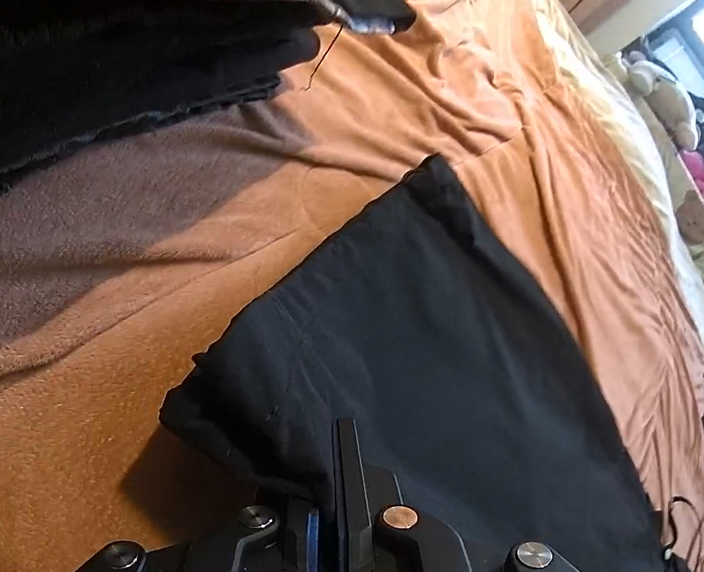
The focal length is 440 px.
Point to an orange bedspread, then give the depth in centimetres.
=> (51, 393), 10.2cm
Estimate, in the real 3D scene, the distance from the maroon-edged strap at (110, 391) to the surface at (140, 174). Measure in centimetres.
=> No maroon-edged strap visible.
